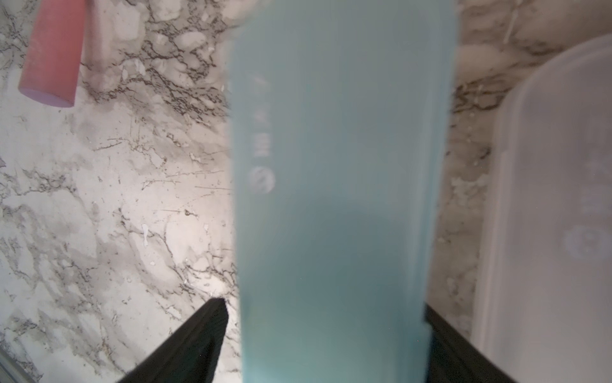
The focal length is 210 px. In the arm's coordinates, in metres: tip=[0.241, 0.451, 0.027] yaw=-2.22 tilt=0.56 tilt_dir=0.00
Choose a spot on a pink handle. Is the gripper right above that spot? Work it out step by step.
Pink handle: pixel (54, 29)
Where the gripper would land: (319, 295)
Error right in the picture ≈ -0.187 m
Error up in the picture ≈ 0.153 m
Picture right, in the arm's axes = (cos(yaw), sin(yaw)) = (cos(-2.22), sin(-2.22)) = (-0.605, -0.797)
Picture up, in the arm's axes = (-sin(yaw), cos(yaw)) = (0.797, -0.605)
Move = error right * picture right + error up * picture up = -0.187 * (-0.605, -0.797) + 0.153 * (0.797, -0.605) = (0.235, 0.056) m
New position = tip + move = (0.241, 0.451) + (0.235, 0.056) = (0.476, 0.507) m
Distance to move = sqrt(0.235^2 + 0.056^2) = 0.242 m
Lined up (within 0.02 m)? 0.242 >= 0.02, so no
